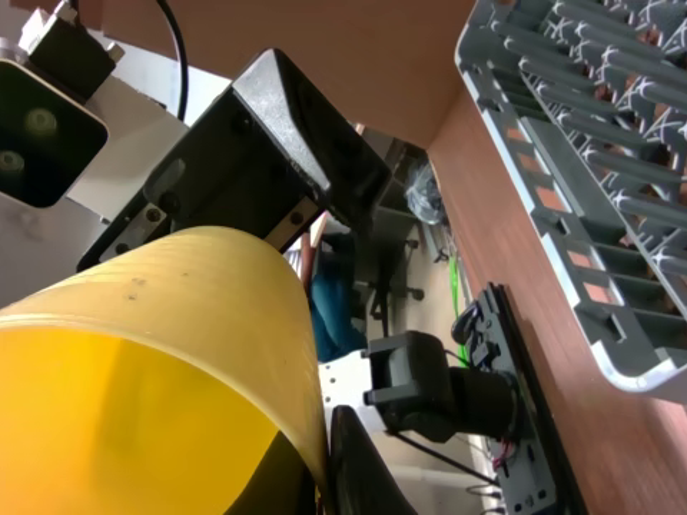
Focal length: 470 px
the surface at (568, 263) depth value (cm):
32.8
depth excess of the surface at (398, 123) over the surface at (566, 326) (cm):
36.8
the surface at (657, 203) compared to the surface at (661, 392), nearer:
surface at (661, 392)
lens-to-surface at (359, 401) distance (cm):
41.4
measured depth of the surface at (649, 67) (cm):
34.2
